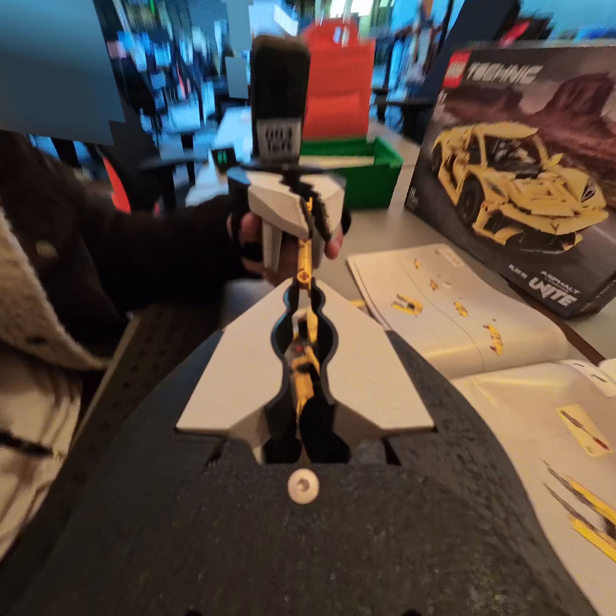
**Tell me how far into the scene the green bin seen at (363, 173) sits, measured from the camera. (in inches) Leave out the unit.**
21.1

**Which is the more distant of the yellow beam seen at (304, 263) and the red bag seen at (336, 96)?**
red bag

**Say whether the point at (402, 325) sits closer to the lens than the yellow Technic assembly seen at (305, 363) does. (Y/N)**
N

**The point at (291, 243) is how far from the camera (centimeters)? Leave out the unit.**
21.9

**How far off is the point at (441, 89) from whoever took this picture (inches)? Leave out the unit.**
17.7

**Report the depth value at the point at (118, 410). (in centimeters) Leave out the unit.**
25.9

